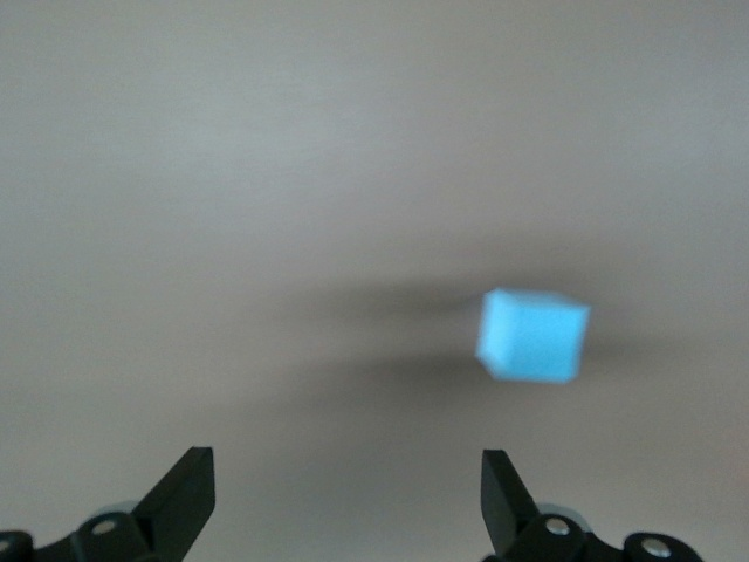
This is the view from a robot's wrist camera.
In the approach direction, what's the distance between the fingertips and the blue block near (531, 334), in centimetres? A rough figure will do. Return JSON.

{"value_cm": 19}

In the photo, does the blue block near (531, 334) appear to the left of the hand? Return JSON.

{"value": false}

